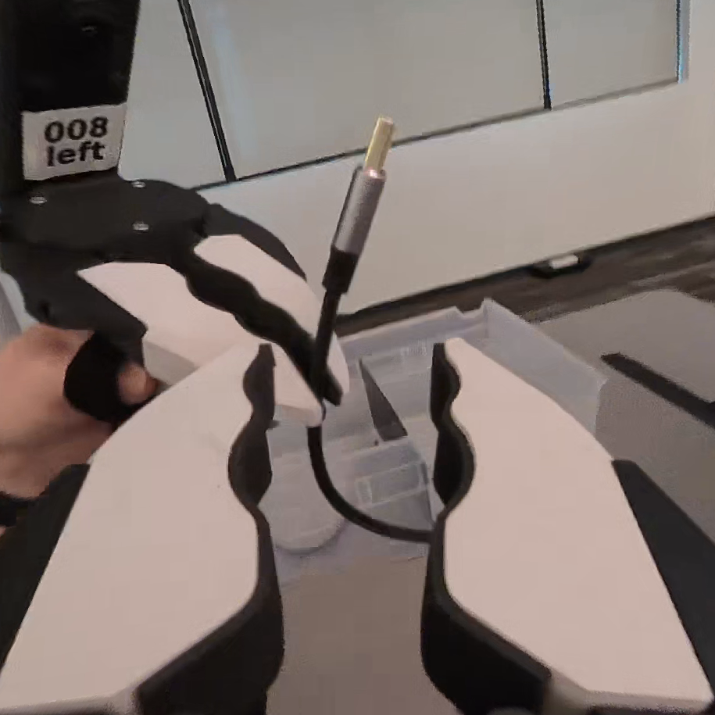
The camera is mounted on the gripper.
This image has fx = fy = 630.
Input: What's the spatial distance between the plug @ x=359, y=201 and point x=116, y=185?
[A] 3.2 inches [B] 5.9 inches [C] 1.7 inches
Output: B
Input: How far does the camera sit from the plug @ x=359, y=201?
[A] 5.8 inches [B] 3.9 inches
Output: A
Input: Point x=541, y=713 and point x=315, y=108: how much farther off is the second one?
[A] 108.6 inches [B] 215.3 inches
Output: A
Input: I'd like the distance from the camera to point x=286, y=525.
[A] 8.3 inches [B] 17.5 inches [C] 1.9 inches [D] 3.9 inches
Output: B
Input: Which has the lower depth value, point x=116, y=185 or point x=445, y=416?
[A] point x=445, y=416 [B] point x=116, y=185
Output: A
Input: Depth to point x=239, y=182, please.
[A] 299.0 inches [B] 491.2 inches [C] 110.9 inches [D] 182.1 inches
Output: C
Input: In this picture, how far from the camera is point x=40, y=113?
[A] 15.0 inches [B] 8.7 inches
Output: B
